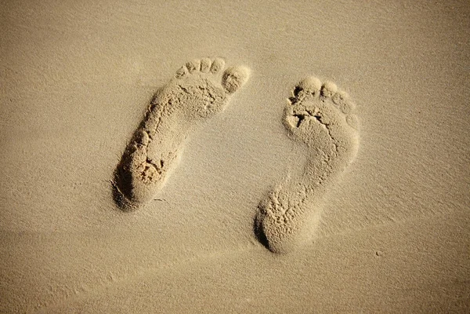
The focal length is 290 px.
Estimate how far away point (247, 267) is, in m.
0.41
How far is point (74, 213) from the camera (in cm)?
42.3
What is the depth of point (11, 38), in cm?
44.4
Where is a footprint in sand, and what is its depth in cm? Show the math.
Pixel: (320, 169)
Edges: (280, 251), (334, 85)
Span in the image = √((334 − 280)² + (251 − 85)²) = 175 px
Real span ≈ 24.3 cm
Depth = focal length × real span ÷ span in the image = 290 × 24.3 ÷ 175 = 40.3 cm
